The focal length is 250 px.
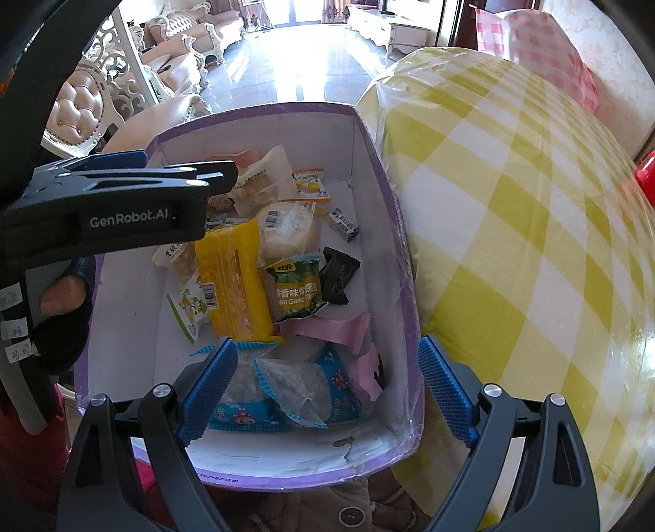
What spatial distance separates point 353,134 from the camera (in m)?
0.26

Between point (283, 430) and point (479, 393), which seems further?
point (283, 430)

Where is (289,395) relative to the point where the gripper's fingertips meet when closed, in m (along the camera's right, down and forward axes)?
(-0.032, 0.058, 0.045)

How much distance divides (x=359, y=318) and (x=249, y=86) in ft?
7.91

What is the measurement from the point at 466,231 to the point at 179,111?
1.19 metres

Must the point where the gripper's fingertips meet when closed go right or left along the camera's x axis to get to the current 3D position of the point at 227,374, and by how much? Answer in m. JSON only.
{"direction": "left", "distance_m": 0.045}

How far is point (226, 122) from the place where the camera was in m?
0.24

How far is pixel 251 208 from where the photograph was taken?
0.875 ft

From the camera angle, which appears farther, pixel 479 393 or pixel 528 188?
pixel 528 188

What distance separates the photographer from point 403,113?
0.20 metres

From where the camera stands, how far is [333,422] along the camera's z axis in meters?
0.19

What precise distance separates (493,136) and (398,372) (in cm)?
24.4

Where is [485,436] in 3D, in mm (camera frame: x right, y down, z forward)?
(43, 45, 49)

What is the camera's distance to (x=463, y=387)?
7.0 centimetres

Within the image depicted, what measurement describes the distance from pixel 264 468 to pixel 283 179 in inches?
10.39

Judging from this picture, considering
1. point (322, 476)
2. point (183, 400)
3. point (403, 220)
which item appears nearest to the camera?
point (183, 400)

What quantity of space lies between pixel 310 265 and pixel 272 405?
0.13m

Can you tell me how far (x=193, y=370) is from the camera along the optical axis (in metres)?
0.08

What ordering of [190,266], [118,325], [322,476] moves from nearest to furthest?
[322,476]
[118,325]
[190,266]

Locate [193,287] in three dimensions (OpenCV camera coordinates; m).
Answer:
(-0.142, 0.016, 0.235)

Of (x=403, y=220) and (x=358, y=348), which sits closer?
(x=403, y=220)

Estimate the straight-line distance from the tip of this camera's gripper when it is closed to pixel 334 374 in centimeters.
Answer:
8.8

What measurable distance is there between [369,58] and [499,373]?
3.12m

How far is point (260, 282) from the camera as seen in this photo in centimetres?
21.3

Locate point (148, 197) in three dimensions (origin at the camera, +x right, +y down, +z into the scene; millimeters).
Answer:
(-56, -23, 60)

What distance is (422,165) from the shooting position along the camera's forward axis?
16.8 cm

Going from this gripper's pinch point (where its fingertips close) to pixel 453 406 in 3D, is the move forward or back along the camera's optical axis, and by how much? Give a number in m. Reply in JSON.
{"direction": "back", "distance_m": 0.059}
